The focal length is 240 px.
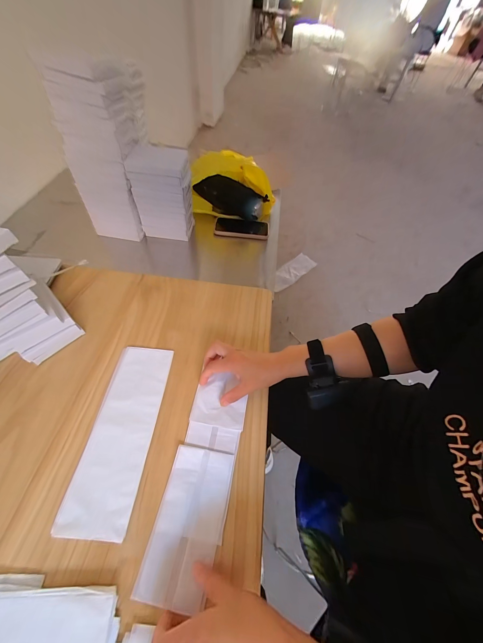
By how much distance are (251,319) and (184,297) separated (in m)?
0.149

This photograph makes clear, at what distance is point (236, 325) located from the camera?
18.41 inches

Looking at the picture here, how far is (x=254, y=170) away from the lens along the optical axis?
67.5 cm

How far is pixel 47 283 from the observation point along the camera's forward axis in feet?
1.517

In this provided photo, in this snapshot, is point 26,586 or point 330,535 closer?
point 26,586

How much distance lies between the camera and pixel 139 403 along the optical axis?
37.1 cm

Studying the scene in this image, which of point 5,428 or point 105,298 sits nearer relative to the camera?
point 5,428

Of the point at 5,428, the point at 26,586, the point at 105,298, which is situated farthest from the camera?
the point at 105,298

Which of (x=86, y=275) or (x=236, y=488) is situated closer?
(x=236, y=488)

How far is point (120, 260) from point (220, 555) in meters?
0.705

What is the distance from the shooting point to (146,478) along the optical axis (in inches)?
12.62

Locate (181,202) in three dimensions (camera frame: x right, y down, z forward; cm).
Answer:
(-15.1, -29.9, 59.3)

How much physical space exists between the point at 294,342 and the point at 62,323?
0.888 m

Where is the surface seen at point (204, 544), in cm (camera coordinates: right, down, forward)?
(-4.4, 26.8, 28.4)

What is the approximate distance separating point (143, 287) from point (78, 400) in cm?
24.4

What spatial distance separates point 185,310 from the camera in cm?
47.6

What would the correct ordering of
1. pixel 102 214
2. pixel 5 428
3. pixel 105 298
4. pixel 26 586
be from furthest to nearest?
pixel 102 214, pixel 105 298, pixel 5 428, pixel 26 586

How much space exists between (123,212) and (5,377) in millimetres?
441

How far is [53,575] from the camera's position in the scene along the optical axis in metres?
0.260

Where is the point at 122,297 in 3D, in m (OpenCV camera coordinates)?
(-0.245, -0.049, 0.487)

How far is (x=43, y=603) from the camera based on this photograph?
9.59 inches

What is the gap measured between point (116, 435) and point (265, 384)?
0.746 feet

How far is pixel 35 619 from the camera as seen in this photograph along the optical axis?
23.6 cm
